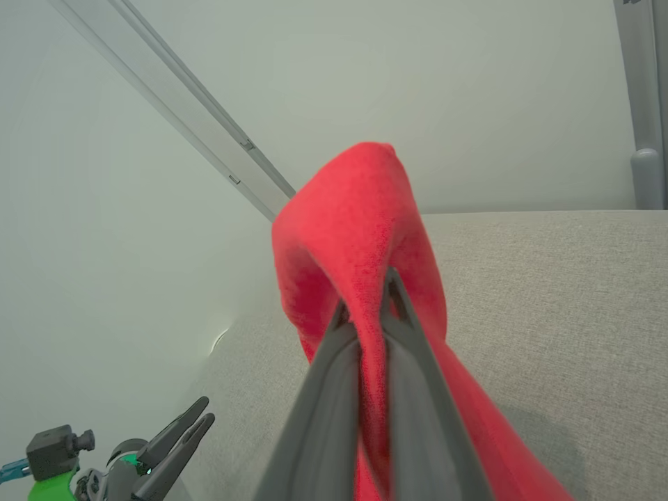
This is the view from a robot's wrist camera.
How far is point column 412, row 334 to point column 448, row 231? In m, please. My estimate is 0.371m.
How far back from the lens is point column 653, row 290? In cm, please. It's 23.6cm away.
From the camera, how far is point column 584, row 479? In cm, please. Roughly 19.5cm.
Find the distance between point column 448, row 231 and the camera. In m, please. Maybe 0.424m.
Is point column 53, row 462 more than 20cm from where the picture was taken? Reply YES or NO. YES.
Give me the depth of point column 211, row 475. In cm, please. 43.0cm.
